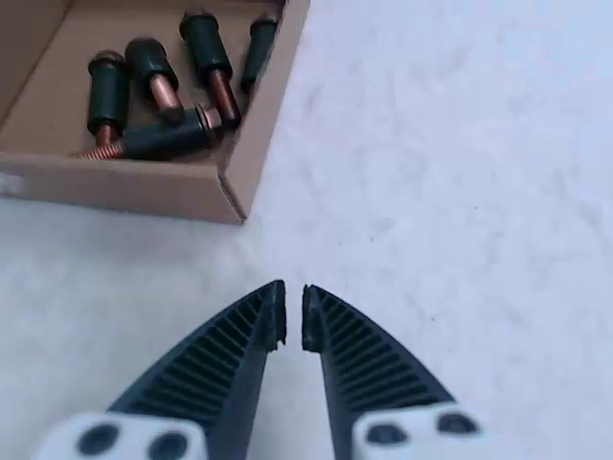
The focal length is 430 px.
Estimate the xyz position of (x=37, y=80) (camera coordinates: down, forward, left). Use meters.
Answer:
(-0.084, 0.243, 0.156)

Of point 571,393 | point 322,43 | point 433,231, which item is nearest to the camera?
point 571,393

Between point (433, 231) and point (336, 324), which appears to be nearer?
point (336, 324)

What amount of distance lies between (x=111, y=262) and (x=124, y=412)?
0.410ft

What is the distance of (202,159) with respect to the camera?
0.679ft

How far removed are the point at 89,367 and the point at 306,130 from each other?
13.8 centimetres

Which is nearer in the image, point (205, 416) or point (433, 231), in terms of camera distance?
point (205, 416)

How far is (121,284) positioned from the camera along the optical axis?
0.183m

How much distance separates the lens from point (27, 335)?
178 millimetres

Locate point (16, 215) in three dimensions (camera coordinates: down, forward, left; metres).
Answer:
(-0.007, 0.206, 0.141)

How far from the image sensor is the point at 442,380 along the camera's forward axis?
0.154 metres

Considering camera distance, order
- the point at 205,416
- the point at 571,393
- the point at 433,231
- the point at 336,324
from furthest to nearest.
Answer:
the point at 433,231 → the point at 571,393 → the point at 336,324 → the point at 205,416

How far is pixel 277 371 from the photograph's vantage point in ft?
0.530

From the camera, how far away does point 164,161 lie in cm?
20.6

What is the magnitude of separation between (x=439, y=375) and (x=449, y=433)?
8.5cm

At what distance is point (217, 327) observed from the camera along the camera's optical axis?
106mm

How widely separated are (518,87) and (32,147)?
0.802 feet

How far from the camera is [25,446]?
0.158 m

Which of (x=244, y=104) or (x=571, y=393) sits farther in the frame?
(x=244, y=104)

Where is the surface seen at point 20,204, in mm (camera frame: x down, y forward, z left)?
(-13, 208, 141)

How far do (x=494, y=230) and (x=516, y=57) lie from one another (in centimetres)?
9.9

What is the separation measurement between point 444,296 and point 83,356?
0.471 feet

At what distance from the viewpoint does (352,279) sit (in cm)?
17.4
